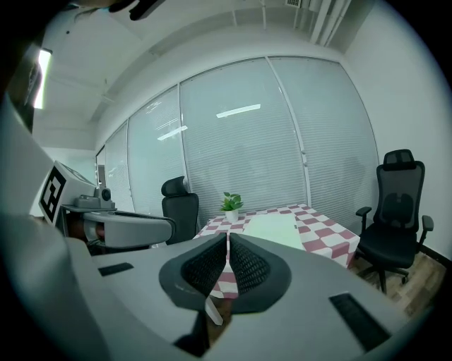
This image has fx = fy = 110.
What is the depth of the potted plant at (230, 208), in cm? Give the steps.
Actual size: about 20.3 cm
Edge pixels: (228, 221), (234, 194)
Size in pixels = sqrt((234 - 228)^2 + (221 - 194)^2) = 28 px
Depth = focal length * actual size / size in pixels = 110 * 20.3 / 28 = 79.8 cm
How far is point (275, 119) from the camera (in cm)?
83.6
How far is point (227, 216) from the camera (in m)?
0.751
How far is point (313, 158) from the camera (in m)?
0.781
